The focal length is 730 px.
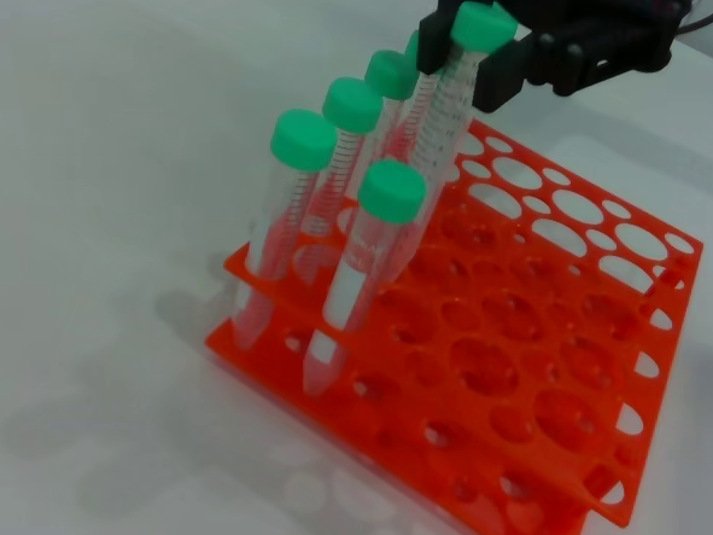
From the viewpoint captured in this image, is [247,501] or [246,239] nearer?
[247,501]

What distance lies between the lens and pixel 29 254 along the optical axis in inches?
12.26

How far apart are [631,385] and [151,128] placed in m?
0.28

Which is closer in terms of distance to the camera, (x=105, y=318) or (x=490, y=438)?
(x=490, y=438)

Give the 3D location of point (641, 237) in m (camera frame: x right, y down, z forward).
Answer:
(0.185, -0.020, 0.482)

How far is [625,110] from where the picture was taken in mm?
635

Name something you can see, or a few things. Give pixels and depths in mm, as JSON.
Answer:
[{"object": "test tube", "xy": [455, 94], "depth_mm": 275}]

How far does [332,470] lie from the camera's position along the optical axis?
0.28 meters

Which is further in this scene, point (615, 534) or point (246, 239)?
point (246, 239)

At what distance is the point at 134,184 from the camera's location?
36.5cm

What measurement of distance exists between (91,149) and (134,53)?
0.11 meters

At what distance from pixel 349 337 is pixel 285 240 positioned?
42mm

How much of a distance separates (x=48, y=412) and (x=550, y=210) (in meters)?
0.26

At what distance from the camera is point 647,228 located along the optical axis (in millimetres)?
400

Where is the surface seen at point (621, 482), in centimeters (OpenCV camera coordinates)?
(9.1, 7.4, 25.5)

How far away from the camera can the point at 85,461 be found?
25.3 cm

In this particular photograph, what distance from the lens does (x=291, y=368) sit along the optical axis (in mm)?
301

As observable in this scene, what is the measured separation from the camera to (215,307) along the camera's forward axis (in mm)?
322
